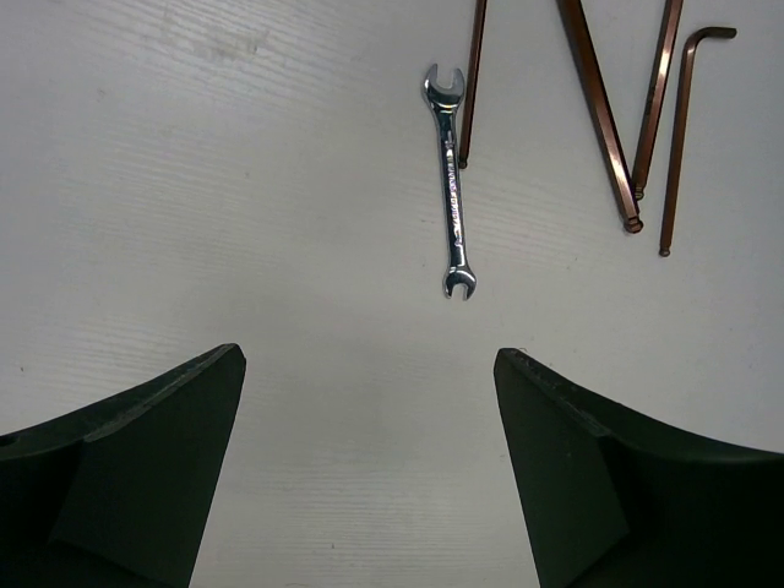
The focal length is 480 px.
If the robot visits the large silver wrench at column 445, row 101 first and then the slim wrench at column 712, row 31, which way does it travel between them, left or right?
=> Right.
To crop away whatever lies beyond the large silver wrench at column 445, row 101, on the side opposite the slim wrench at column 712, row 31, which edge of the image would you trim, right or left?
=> Left.
